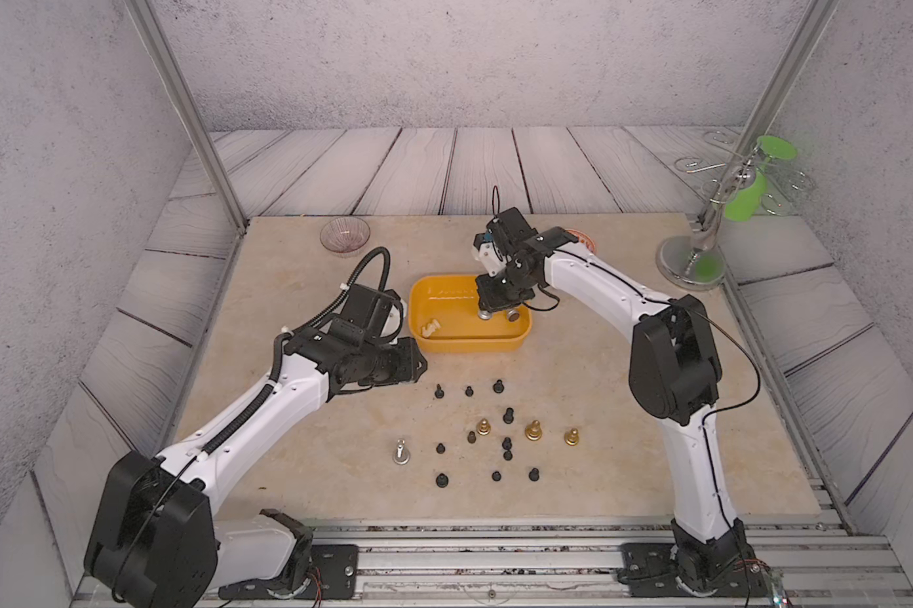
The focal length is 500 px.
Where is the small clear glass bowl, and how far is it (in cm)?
(344, 236), 118.3 cm
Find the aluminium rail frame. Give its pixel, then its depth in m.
(807, 573), 0.757 m
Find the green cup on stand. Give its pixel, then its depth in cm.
(740, 207), 101.4 cm
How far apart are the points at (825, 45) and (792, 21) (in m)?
0.071
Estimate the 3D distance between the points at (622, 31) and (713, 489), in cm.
77.3
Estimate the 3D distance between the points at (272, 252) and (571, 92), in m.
0.768
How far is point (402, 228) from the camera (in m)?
1.231
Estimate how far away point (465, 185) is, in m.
1.198
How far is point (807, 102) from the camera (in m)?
0.929
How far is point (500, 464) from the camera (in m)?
0.856
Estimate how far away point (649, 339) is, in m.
0.549
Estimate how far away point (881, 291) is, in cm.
77.9
